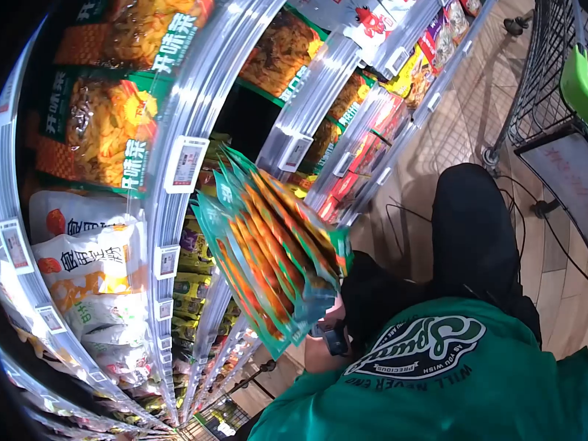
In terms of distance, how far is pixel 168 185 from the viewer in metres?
0.226

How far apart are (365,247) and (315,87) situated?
70.4cm

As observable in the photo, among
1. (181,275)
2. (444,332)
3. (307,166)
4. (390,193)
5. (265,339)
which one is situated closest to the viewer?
(265,339)

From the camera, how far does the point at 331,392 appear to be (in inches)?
9.56

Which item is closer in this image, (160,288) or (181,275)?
(160,288)

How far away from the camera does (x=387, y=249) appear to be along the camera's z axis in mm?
835

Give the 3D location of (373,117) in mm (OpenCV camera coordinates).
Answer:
(193, -262, 502)

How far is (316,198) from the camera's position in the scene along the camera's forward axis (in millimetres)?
609

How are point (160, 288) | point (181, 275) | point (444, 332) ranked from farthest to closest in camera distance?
point (181, 275) > point (160, 288) > point (444, 332)

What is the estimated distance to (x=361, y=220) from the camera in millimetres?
883

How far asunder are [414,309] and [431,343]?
12.0cm

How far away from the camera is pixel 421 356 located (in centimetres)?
24.3

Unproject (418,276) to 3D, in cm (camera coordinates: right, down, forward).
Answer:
(49.1, 22.0, 77.7)

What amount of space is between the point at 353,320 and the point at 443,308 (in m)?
0.266

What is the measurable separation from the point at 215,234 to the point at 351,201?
1.805 ft

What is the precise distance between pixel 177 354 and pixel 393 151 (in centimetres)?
116.0

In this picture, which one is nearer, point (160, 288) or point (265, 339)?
point (265, 339)

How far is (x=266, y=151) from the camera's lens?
378 mm

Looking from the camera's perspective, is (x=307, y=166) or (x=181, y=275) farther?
(x=307, y=166)

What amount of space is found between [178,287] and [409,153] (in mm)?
855

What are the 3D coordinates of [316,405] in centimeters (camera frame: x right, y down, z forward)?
(2.2, 24.1, 22.1)

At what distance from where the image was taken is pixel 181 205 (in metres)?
0.271

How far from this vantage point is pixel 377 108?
0.485m
